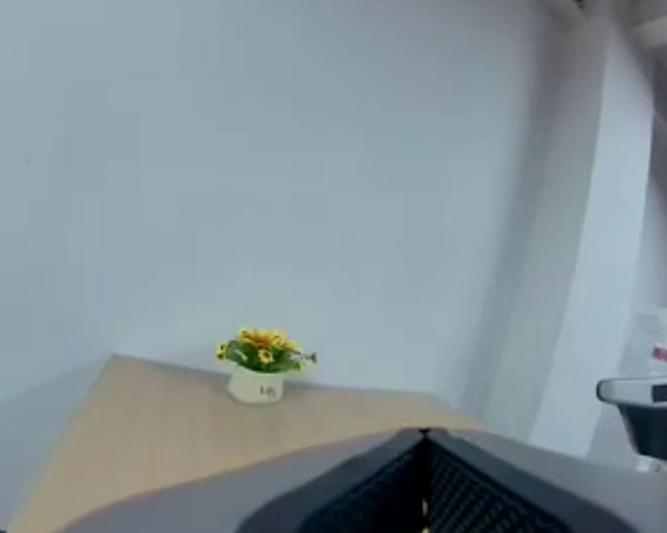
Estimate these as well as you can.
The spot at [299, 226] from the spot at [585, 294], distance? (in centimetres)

98.1 cm.

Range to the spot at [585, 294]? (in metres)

1.028 m.

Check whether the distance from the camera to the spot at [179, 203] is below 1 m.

Yep.

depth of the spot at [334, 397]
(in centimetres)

93.3 cm.

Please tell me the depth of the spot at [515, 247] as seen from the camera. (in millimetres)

1179 mm.

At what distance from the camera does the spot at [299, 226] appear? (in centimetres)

94.1 cm.

